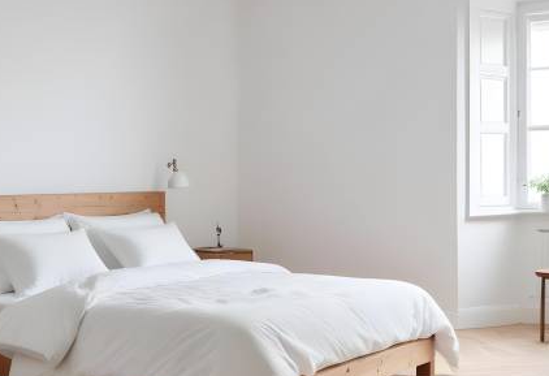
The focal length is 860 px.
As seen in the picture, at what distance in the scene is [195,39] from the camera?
21.6ft

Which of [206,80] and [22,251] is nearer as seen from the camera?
[22,251]

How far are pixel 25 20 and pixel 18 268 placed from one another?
1652 millimetres

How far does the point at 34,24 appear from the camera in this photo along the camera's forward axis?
5333 millimetres

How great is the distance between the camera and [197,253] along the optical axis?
20.5ft

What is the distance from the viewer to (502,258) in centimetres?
631

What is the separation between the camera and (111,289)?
4084 millimetres

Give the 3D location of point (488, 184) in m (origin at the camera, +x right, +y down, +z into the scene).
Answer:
(1.58, -0.03, 6.34)

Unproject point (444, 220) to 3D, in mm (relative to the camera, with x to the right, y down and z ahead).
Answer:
(1202, 230, 6096)

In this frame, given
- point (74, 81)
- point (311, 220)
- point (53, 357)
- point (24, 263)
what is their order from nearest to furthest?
point (53, 357)
point (24, 263)
point (74, 81)
point (311, 220)

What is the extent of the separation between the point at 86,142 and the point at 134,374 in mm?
2497

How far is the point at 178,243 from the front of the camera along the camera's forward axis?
538 centimetres

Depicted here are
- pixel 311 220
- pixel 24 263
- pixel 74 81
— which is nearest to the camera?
pixel 24 263

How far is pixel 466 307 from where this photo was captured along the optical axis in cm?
614

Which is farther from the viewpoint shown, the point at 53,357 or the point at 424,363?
the point at 424,363

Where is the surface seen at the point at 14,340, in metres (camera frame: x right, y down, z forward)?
(-1.18, 0.69, 3.91)

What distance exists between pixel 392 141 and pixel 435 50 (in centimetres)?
72

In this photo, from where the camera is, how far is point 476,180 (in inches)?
245

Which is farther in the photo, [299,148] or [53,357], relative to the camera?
[299,148]

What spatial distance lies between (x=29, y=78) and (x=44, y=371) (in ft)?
7.11

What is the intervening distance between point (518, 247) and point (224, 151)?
2376 millimetres

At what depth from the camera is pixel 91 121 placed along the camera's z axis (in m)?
5.73

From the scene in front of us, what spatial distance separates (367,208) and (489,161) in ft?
3.16
